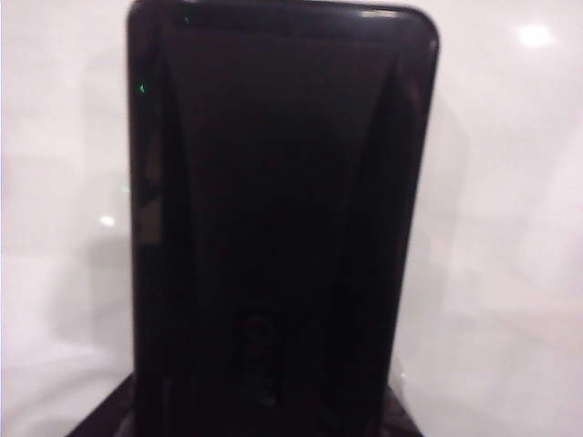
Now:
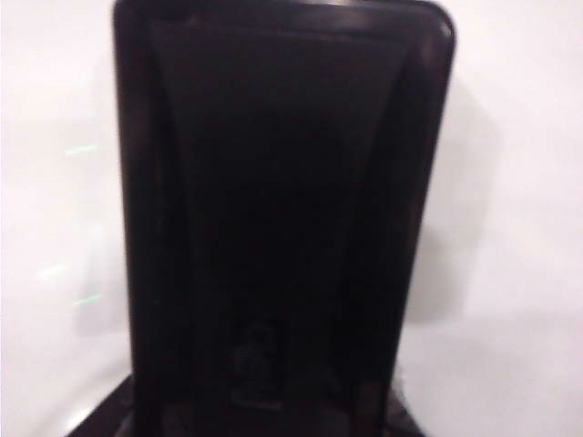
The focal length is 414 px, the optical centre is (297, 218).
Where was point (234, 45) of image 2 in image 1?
moved
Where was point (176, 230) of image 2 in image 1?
moved
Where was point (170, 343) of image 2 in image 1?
moved
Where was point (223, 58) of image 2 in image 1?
moved
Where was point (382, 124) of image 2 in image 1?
moved
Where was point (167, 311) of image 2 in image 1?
moved
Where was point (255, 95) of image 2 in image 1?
moved
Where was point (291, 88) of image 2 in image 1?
moved
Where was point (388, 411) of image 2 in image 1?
on the gripper
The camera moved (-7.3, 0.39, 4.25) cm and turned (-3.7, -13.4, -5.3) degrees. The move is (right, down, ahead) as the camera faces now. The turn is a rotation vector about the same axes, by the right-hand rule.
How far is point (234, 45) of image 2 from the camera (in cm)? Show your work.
Same point in image 1: it moved, so can't triangulate
Depth by eye ≈ 7.0 cm
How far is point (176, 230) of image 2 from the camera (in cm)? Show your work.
Same point in image 1: it moved, so can't triangulate
Depth by eye ≈ 8.0 cm
